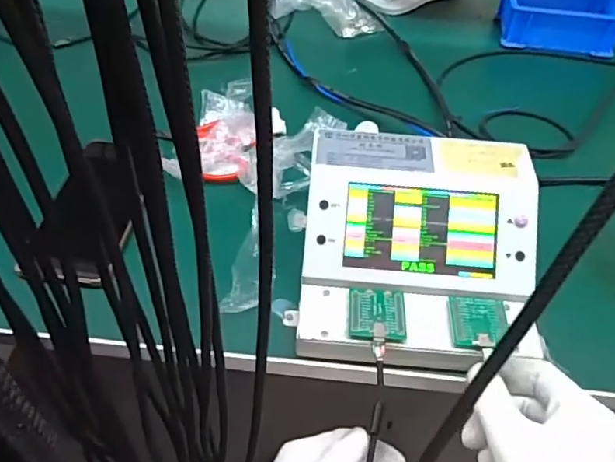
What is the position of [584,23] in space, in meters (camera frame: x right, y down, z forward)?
(0.334, -0.250, 0.653)

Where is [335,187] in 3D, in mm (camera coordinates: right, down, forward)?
(21, -33, 400)

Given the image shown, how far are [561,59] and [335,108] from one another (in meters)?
0.317

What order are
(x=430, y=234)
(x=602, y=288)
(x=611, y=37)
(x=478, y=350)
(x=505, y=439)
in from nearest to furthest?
(x=505, y=439) → (x=478, y=350) → (x=430, y=234) → (x=602, y=288) → (x=611, y=37)

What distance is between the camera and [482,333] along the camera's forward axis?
0.371 meters

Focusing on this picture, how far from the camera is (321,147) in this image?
414 millimetres

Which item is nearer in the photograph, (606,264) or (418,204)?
(418,204)

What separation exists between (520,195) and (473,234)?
46mm

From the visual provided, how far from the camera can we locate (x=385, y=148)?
0.416 meters

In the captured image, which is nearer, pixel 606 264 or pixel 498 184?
pixel 498 184

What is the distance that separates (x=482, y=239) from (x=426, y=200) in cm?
5.0

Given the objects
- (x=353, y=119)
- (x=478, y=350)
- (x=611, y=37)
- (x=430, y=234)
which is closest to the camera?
(x=478, y=350)

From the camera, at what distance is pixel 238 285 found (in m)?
0.415

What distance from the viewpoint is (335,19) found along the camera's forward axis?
26.92 inches

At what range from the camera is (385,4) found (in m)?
0.734

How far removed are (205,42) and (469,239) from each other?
0.435 m

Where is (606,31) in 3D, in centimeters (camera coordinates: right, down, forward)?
(36.2, -24.1, 65.3)

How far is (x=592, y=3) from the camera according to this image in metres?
0.714

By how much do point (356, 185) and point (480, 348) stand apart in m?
0.144

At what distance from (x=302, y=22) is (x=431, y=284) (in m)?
0.457

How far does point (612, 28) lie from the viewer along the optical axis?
651mm

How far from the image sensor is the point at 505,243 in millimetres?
396

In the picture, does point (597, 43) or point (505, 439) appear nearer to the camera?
point (505, 439)
